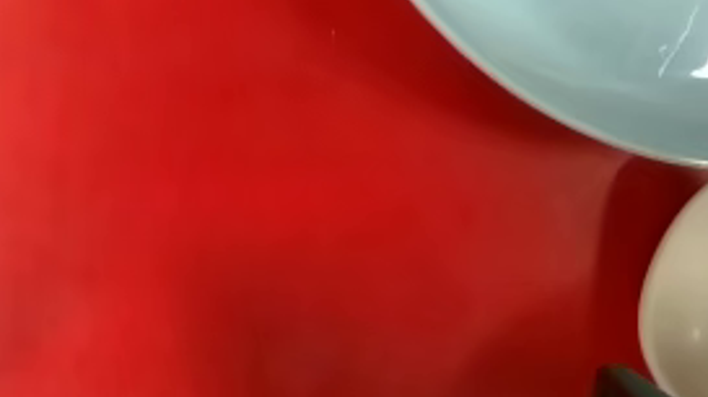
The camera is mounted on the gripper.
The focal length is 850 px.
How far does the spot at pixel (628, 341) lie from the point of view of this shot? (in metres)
0.184 m
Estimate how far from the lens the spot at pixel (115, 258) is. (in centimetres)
15.4 cm
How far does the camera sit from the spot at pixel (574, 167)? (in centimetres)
17.5 cm
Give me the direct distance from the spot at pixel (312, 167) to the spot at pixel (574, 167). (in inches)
2.1 in
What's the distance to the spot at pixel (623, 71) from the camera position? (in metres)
0.169 m
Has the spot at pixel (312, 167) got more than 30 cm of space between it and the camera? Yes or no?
No
